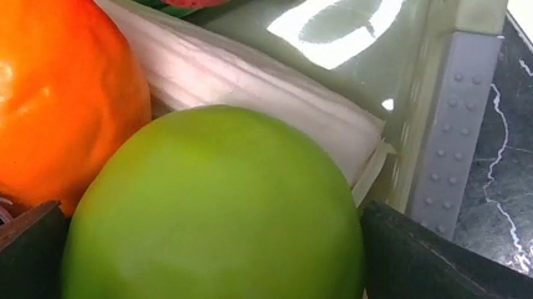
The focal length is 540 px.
Do you know how far the fingertips are from the round green fruit at (x=211, y=278), in cm?
Answer:
About 4.1 cm.
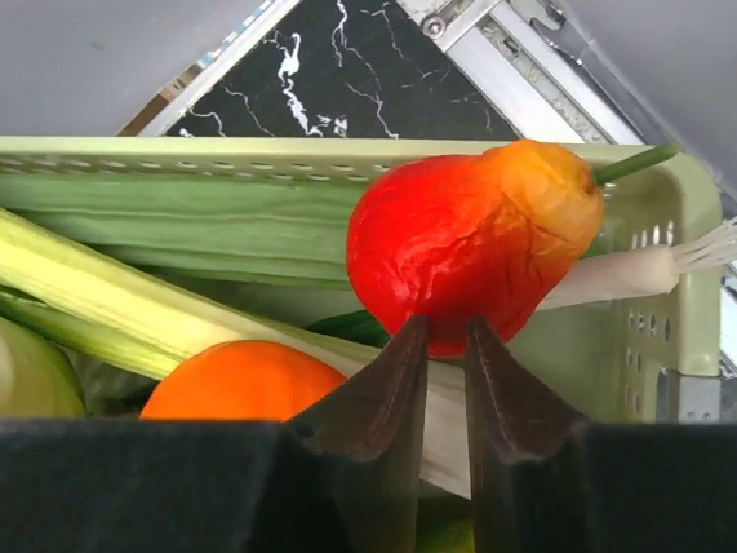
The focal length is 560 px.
Do you know how far the fingertips are from the orange fruit at (x=251, y=380), in cm?
Answer:
About 5.5 cm.
